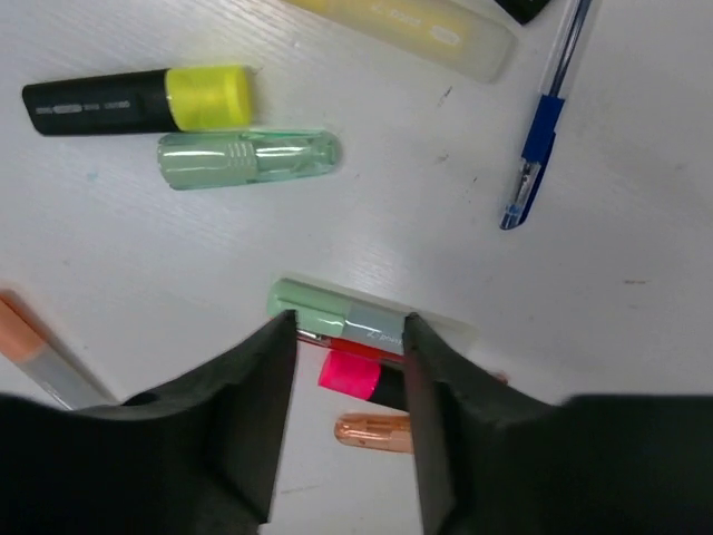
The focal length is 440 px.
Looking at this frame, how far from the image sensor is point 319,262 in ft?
0.80

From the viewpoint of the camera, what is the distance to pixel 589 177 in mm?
215

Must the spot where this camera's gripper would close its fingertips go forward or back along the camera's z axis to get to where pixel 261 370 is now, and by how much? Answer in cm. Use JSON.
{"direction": "back", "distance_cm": 4.6}

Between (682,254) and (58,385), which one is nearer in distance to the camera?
(682,254)

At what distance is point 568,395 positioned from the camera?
0.28 meters

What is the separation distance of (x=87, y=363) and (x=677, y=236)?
362mm

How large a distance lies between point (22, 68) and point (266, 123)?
11.6 cm

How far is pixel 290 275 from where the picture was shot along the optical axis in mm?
248

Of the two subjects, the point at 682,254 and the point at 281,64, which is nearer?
the point at 281,64

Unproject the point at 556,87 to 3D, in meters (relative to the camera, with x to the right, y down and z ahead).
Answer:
(0.086, -0.080, 0.196)

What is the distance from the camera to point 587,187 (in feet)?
0.71

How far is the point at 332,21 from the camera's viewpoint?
0.19 meters

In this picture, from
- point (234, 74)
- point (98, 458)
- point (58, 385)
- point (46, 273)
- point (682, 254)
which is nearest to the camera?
point (98, 458)

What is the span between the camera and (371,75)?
0.20 m

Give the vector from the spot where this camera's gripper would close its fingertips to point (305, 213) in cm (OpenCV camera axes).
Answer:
(-2.6, -4.6, 8.1)

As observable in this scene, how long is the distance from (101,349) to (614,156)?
0.32 metres

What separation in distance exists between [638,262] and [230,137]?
0.22 meters

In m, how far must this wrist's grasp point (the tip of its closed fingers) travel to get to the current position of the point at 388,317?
0.10

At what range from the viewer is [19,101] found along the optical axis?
0.21 m

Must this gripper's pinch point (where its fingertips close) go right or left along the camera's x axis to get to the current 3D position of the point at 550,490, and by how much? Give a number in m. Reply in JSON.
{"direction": "right", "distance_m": 0.023}

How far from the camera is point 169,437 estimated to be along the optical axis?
0.06 meters

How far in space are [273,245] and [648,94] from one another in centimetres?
19.6

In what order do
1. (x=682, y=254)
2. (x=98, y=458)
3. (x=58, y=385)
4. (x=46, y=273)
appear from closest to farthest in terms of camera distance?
(x=98, y=458) < (x=682, y=254) < (x=46, y=273) < (x=58, y=385)

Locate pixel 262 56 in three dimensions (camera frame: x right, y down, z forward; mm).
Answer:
(-47, -94, 196)

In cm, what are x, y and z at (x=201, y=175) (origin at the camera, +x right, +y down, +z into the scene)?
(-8.0, -4.3, 21.0)

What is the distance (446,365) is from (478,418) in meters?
0.04

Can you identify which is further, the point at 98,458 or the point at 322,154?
the point at 322,154
